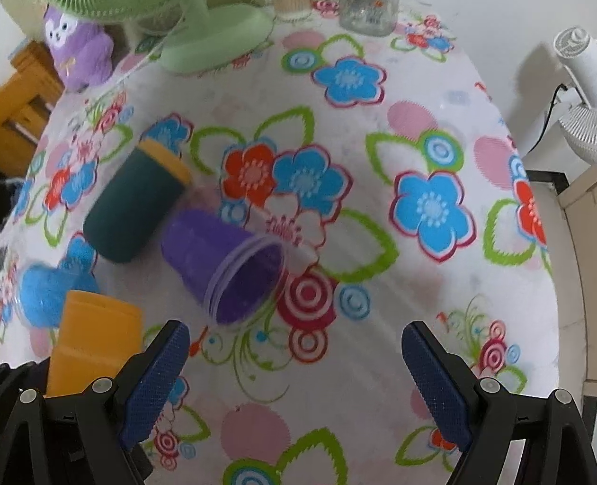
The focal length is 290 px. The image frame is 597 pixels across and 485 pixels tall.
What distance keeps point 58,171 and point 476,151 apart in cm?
54.4

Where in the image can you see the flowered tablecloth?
(392, 253)

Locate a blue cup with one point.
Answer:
(42, 295)

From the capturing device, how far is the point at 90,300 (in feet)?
0.446

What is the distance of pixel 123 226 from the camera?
217 millimetres

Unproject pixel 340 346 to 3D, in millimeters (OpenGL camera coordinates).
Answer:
(32, -79, -210)

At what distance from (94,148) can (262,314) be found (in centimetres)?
32.5

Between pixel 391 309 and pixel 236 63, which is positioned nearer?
pixel 391 309

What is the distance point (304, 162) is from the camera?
262mm

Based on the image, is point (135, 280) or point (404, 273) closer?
point (404, 273)

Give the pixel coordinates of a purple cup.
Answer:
[222, 267]

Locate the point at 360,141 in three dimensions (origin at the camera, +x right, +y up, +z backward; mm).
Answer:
(60, 96, -262)

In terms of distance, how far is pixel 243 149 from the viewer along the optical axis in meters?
0.274

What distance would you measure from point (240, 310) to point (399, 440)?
6.45 inches

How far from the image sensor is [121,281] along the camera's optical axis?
0.249m

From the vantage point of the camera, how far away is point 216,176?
268 millimetres

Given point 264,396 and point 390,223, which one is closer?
point 264,396

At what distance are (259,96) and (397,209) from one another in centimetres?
19.5

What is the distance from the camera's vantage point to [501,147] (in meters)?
0.245

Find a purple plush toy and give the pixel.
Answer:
(75, 44)

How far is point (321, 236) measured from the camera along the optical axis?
0.238m

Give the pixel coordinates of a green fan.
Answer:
(190,16)
